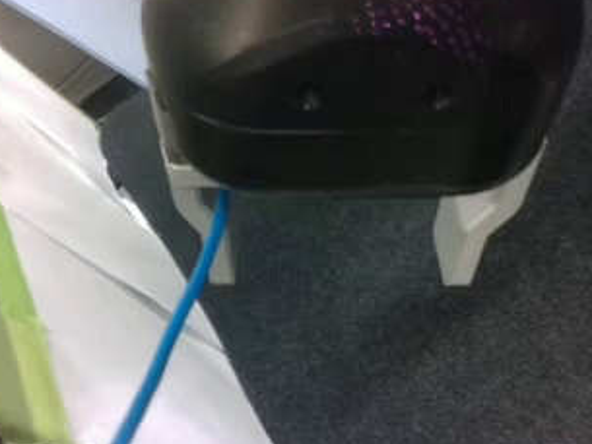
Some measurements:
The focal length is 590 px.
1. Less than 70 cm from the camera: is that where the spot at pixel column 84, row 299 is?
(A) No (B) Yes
(B)
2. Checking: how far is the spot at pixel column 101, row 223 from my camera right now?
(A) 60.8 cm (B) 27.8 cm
(A)
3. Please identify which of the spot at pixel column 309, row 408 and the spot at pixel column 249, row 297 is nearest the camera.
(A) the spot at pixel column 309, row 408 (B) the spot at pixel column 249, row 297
(A)
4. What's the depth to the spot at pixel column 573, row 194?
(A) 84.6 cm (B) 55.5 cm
(B)
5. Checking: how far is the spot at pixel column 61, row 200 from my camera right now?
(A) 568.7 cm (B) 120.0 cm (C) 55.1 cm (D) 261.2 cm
(C)
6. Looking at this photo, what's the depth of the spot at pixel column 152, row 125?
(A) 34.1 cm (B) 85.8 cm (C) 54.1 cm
(B)
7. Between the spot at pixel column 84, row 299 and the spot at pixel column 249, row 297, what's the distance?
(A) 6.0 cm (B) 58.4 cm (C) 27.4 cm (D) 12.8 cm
(C)
